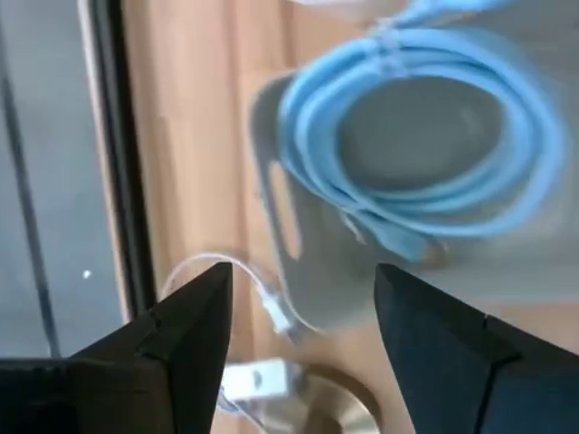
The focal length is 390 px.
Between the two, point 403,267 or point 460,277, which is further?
point 403,267

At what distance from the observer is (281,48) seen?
26.7 centimetres

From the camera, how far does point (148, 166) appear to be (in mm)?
326

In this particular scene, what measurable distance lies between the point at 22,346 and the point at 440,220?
2.277 meters

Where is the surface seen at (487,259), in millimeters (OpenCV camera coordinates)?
(125, 27, 252)

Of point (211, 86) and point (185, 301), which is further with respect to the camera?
point (211, 86)

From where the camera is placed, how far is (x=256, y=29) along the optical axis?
0.886ft

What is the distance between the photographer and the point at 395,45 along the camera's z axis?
15.6cm

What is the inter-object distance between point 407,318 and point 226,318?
0.042m

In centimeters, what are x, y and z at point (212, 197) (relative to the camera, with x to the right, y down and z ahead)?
(-6.2, -1.6, 31.1)

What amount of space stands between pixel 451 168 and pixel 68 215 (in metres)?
1.659

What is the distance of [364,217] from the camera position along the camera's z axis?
250 mm

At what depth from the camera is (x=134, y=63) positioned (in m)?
0.308

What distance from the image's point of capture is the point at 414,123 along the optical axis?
248 mm

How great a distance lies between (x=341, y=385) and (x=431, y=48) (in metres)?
0.244

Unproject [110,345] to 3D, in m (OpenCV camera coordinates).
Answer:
(-0.029, 0.021, 0.062)

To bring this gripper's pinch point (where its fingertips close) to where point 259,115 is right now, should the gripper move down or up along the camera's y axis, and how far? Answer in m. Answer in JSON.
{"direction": "up", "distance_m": 0.072}

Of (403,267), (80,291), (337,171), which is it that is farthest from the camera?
(80,291)

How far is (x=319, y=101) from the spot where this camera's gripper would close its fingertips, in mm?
103

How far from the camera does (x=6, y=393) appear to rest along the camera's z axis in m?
0.033

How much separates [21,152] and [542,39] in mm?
1865

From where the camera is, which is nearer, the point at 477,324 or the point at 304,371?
the point at 477,324

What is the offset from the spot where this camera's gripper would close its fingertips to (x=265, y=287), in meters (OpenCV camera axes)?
(-0.024, 0.036, 0.201)

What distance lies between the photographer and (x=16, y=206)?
1664mm

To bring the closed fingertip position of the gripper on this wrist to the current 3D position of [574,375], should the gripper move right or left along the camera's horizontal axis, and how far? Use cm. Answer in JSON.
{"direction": "right", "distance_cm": 2.8}

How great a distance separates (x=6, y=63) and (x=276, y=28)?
5.658ft

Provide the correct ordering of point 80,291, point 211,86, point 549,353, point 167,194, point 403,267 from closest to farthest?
point 549,353 → point 403,267 → point 211,86 → point 167,194 → point 80,291
